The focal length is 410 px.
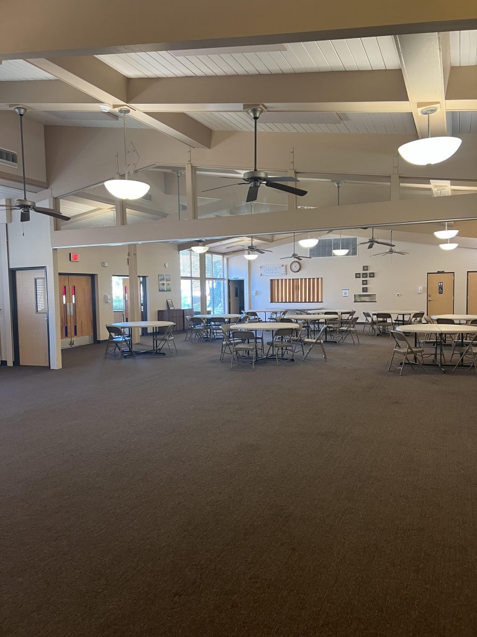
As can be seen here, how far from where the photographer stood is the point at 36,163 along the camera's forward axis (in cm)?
775

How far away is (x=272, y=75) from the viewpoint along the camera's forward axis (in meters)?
4.32

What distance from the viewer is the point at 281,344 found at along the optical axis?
8.05 metres

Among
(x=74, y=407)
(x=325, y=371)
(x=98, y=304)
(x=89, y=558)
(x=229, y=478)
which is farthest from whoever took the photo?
(x=98, y=304)

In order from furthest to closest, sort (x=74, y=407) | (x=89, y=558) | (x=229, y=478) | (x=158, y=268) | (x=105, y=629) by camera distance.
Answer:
1. (x=158, y=268)
2. (x=74, y=407)
3. (x=229, y=478)
4. (x=89, y=558)
5. (x=105, y=629)

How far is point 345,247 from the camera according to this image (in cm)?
1566

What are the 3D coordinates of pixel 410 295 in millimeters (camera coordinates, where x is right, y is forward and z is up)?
(6221, 14891, 844)

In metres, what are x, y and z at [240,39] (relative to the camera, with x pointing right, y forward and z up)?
(0.01, 2.26, 1.53)

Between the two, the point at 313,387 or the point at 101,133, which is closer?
the point at 313,387

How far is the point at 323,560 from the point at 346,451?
5.02ft

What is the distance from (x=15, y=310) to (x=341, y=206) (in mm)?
6692

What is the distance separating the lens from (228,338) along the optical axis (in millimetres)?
8250

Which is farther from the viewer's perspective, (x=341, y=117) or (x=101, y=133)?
(x=101, y=133)

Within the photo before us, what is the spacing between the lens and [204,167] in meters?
7.13

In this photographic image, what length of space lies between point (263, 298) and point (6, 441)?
46.5ft

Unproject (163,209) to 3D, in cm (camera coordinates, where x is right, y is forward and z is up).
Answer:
(-206, 1124, 296)

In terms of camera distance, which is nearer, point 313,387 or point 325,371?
point 313,387

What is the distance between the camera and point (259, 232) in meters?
6.75

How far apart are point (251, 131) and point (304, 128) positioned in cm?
93

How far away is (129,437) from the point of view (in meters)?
4.05

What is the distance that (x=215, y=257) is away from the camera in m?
17.4

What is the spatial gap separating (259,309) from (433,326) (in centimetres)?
1052

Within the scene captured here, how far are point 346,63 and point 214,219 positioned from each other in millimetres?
3367
